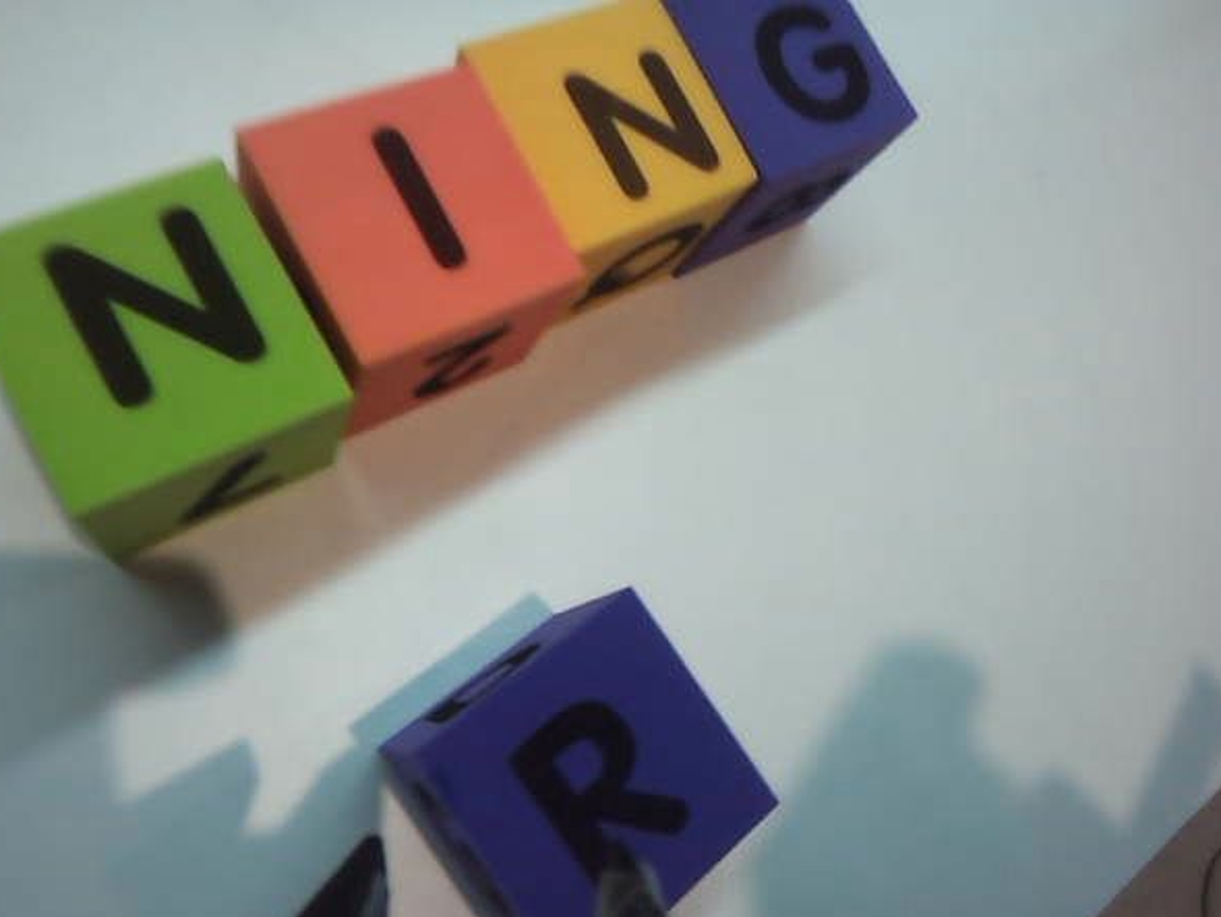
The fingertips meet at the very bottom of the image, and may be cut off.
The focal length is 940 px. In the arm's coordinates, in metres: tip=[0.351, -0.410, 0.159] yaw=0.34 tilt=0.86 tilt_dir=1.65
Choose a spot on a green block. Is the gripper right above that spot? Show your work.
Green block: pixel (170, 377)
Where the gripper would land: (382, 837)
Error right in the picture ≈ -0.048 m
Error up in the picture ≈ 0.075 m
Picture right, in the arm's axes = (cos(yaw), sin(yaw)) = (cos(0.34), sin(0.34)) = (0.943, 0.333)
Picture up, in the arm's axes = (-sin(yaw), cos(yaw)) = (-0.333, 0.943)
Move = error right × picture right + error up × picture up = -0.048 × (0.943, 0.333) + 0.075 × (-0.333, 0.943) = (-0.070, 0.055) m
Target = tip + move = (0.351, -0.410) + (-0.070, 0.055) = (0.281, -0.355) m
Length of the move = √((-0.070)² + 0.055²) = 0.089 m
Lined up (within 0.02 m)? 0.089 ≥ 0.02, so no
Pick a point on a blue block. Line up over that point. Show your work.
Blue block: pixel (584, 740)
Where the gripper would land: (382, 837)
Error right in the picture ≈ 0.029 m
Error up in the picture ≈ 0.018 m
Picture right, in the arm's axes = (cos(yaw), sin(yaw)) = (cos(0.34), sin(0.34)) = (0.943, 0.333)
Picture up, in the arm's axes = (-sin(yaw), cos(yaw)) = (-0.333, 0.943)
Move = error right × picture right + error up × picture up = 0.029 × (0.943, 0.333) + 0.018 × (-0.333, 0.943) = (0.021, 0.027) m
Target = tip + move = (0.351, -0.410) + (0.021, 0.027) = (0.372, -0.383) m
Length of the move = √(0.021² + 0.027²) = 0.034 m
Lined up before moving (within 0.02 m)? 0.034 ≥ 0.02, so no
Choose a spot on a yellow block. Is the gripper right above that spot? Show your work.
Yellow block: pixel (607, 104)
Where the gripper would land: (382, 837)
Error right in the picture ≈ 0.028 m
Error up in the picture ≈ 0.151 m
Picture right, in the arm's axes = (cos(yaw), sin(yaw)) = (cos(0.34), sin(0.34)) = (0.943, 0.333)
Picture up, in the arm's axes = (-sin(yaw), cos(yaw)) = (-0.333, 0.943)
Move = error right × picture right + error up × picture up = 0.028 × (0.943, 0.333) + 0.151 × (-0.333, 0.943) = (-0.024, 0.152) m
Target = tip + move = (0.351, -0.410) + (-0.024, 0.152) = (0.327, -0.258) m
Length of the move = √((-0.024)² + 0.152²) = 0.154 m
Lined up (within 0.02 m)? 0.154 ≥ 0.02, so no
